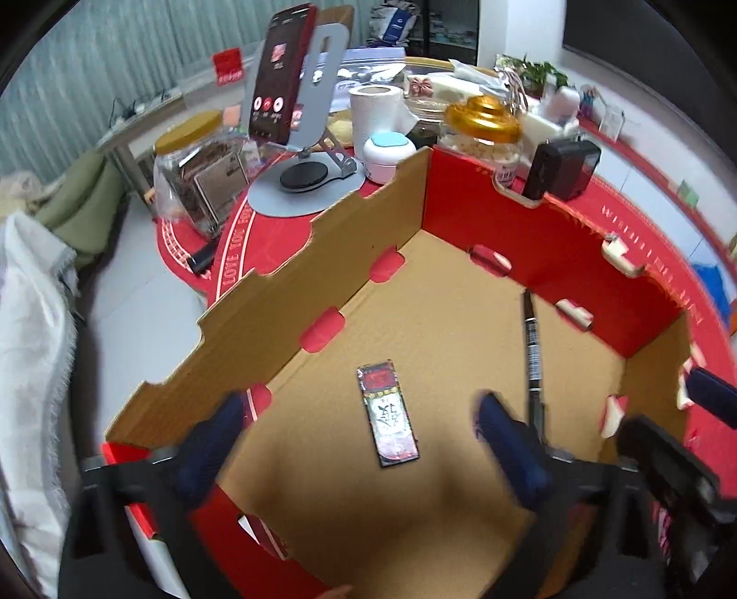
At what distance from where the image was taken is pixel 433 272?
9.11 inches

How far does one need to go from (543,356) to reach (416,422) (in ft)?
0.370

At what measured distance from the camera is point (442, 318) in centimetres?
20.9

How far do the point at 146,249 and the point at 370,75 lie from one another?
1188mm

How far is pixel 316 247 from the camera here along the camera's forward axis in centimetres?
15.8

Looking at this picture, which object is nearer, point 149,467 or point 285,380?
point 149,467

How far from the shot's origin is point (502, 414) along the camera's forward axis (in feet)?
0.294

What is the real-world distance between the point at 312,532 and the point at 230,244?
27.4cm

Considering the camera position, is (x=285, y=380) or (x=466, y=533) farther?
(x=285, y=380)

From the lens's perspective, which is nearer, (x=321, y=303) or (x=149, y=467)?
(x=149, y=467)

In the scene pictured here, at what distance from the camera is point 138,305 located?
817 mm

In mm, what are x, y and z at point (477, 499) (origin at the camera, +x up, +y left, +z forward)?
(-116, -73, 139)

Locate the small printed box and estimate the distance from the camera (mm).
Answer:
(389, 413), 163 mm

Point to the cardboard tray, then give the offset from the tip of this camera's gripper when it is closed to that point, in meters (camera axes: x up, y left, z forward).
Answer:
[286, 295], offset (0.046, 0.043, 0.029)

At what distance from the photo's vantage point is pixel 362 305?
219mm

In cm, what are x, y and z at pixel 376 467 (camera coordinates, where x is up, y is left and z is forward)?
(-9.4, -0.9, 15.7)

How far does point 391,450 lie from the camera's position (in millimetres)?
153

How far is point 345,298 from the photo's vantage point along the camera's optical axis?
8.50 inches
